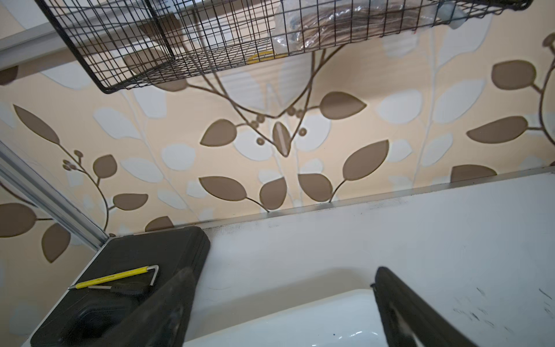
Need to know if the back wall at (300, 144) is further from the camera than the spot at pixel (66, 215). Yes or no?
No.
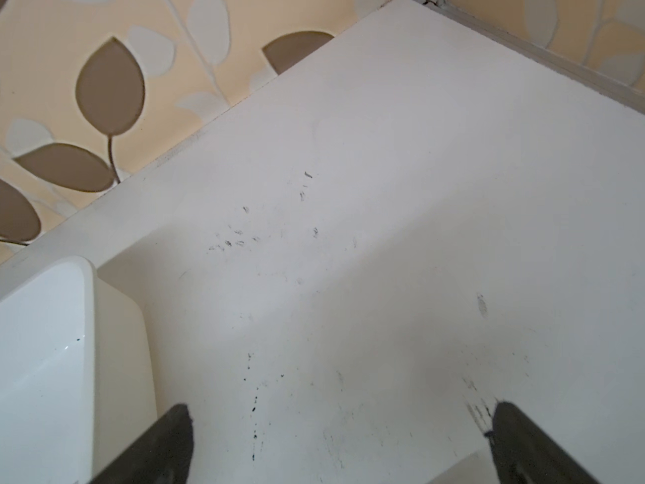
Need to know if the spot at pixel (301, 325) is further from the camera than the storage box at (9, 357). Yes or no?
No.
